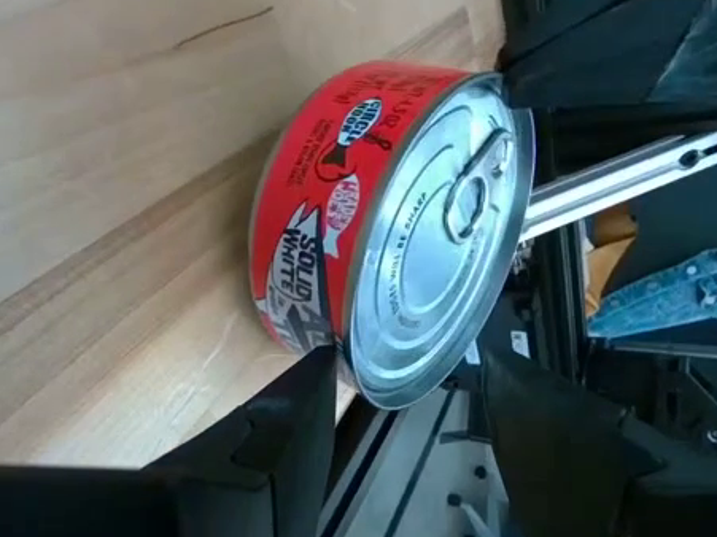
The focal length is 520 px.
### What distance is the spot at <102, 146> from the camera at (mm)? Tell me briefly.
Somewhere near 92 millimeters.

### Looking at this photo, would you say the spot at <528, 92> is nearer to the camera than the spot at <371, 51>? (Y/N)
Y

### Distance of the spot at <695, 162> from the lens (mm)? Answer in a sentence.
I'd estimate 305 millimeters.

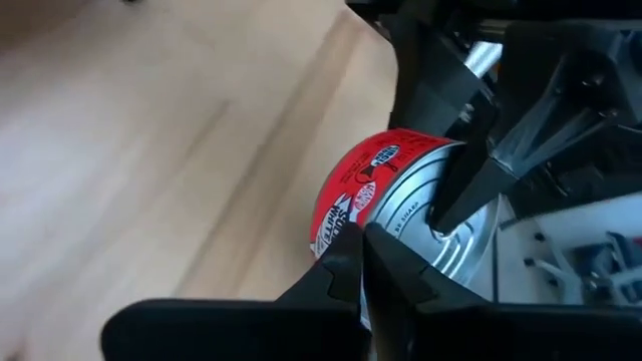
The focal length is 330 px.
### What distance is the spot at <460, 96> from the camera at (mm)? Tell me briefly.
Somewhere near 154 millimeters.

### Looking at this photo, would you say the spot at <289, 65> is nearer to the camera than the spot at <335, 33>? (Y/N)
Y

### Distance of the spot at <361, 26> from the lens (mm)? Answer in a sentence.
I'd estimate 311 millimeters.

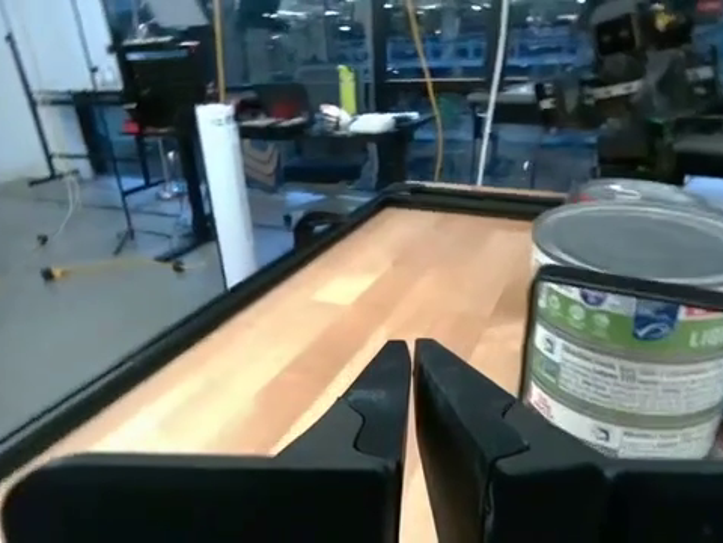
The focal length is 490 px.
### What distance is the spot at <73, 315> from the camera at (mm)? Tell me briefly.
Somewhere near 2441 millimeters.

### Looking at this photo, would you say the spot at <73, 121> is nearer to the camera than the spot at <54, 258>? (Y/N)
N

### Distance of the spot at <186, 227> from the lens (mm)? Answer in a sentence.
I'd estimate 3495 millimeters.

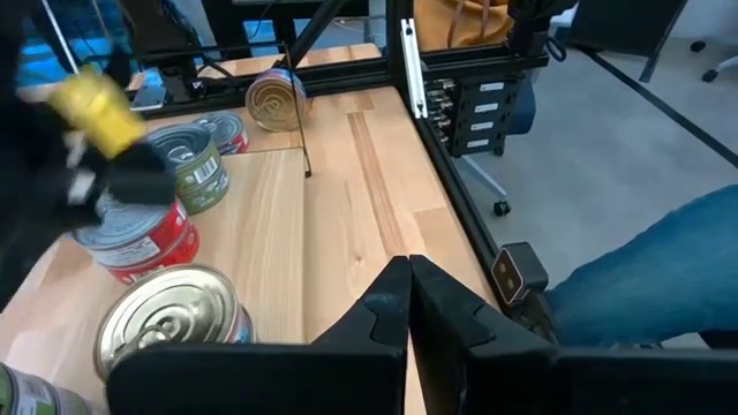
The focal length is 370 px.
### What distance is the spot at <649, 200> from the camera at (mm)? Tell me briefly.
Somewhere near 1506 millimeters.

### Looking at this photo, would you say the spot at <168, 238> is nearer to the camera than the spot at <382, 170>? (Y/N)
Y

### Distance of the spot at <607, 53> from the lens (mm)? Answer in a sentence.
I'd estimate 2345 millimeters.

